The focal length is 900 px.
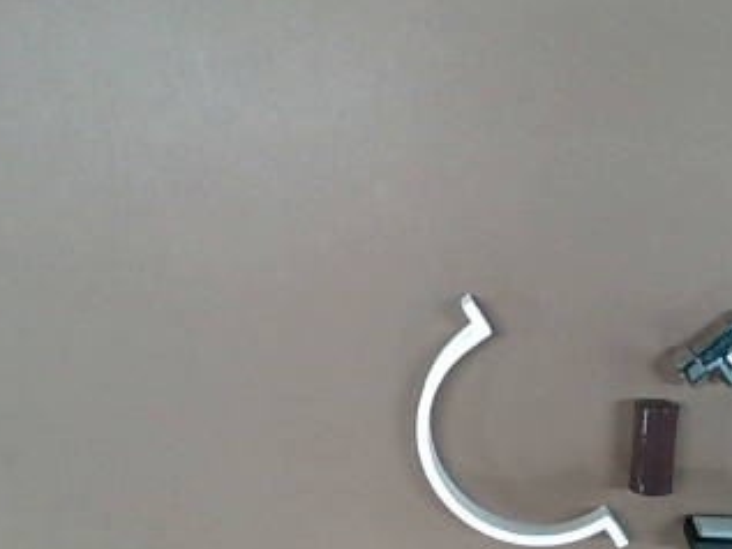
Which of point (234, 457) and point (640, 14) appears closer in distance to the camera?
point (640, 14)

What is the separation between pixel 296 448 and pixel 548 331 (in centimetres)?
19.3

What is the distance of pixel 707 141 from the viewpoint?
0.570 metres

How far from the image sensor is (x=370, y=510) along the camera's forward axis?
2.043 feet

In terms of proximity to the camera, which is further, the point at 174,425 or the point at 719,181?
the point at 174,425

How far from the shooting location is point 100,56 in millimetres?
620

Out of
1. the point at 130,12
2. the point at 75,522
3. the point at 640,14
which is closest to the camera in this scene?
the point at 640,14

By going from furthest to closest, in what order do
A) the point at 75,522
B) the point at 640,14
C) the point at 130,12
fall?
the point at 75,522 > the point at 130,12 > the point at 640,14

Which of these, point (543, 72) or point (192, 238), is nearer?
point (543, 72)

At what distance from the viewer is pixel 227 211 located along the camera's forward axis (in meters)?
0.618

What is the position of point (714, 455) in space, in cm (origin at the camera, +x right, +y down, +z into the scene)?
(23.9, 12.4, 58.6)

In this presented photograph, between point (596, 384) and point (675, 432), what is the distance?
61mm

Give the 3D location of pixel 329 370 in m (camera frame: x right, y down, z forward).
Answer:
(-0.025, 0.067, 0.618)

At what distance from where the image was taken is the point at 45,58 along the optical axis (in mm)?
625

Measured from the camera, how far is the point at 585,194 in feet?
1.915

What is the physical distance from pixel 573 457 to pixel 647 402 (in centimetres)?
6.4

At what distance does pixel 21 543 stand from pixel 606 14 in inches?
21.59

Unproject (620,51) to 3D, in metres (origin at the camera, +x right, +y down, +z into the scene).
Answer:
(0.161, -0.139, 0.573)

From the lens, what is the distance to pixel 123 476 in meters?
0.646

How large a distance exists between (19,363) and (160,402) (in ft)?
0.337

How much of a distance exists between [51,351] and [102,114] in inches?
6.56

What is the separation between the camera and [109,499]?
0.649 meters

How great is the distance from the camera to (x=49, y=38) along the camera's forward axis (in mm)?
623
